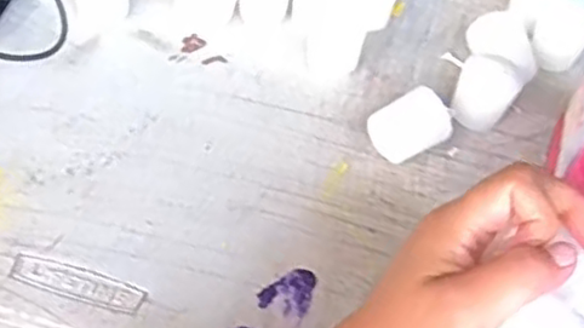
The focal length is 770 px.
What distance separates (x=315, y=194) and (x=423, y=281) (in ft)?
0.546

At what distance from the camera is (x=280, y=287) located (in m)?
0.429

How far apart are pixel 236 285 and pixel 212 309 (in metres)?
0.020

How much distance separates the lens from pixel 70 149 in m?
0.474

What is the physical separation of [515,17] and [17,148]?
34.8 centimetres

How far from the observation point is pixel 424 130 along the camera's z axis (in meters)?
0.485

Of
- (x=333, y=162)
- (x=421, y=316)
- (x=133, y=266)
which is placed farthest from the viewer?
(x=333, y=162)

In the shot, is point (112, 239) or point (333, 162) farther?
point (333, 162)

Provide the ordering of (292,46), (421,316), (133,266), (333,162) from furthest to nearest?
(292,46) > (333,162) > (133,266) > (421,316)

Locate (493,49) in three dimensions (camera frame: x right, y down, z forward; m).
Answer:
(0.138, -0.079, 0.530)

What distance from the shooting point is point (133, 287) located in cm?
42.3

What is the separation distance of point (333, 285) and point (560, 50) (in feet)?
0.821

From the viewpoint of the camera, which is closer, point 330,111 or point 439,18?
point 330,111

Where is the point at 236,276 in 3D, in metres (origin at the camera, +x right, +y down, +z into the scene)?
(-0.031, 0.064, 0.432)

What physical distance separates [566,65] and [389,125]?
0.150 m

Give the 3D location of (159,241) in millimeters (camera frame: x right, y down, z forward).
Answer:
(-77, 45, 441)

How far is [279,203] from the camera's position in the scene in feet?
1.521

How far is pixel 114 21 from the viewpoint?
1.784ft

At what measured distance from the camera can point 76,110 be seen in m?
0.495

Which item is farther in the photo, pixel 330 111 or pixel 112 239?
pixel 330 111

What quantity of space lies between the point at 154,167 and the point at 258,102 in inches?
3.41

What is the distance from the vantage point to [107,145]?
479 mm

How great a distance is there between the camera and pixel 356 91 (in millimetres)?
525
